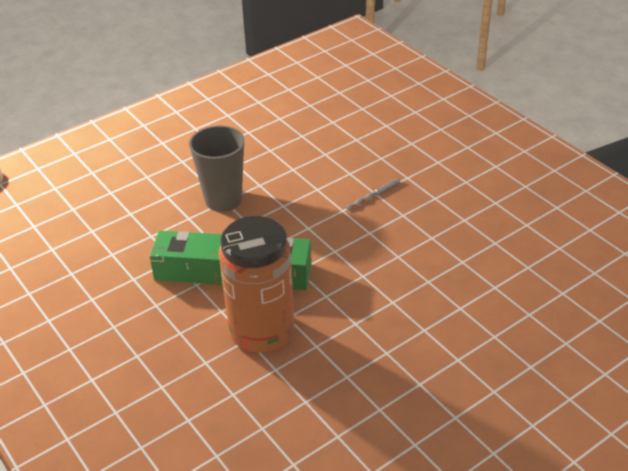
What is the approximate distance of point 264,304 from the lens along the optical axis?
1002 millimetres

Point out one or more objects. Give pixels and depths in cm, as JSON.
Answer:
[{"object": "cup", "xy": [220, 169], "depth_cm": 118.7}]

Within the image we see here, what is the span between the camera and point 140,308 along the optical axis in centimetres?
111.5

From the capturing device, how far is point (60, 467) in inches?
37.47

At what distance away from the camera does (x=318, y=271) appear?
1.16 m

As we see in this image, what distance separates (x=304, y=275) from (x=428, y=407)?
0.732 feet

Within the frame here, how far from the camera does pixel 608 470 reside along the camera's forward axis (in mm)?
933

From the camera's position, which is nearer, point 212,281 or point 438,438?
point 438,438

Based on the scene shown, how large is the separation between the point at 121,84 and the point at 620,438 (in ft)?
7.95

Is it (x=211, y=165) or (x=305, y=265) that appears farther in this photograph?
(x=211, y=165)

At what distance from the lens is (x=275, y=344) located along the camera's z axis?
41.30 inches

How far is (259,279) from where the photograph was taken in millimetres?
976

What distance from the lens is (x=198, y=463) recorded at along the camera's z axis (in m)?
0.95

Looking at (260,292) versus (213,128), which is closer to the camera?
(260,292)

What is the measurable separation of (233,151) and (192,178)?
0.09 metres

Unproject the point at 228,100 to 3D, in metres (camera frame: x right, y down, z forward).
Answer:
(-0.132, -0.208, 1.442)

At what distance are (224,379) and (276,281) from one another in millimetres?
132

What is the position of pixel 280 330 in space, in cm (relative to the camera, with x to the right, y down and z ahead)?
(-3.7, 10.6, 104.0)
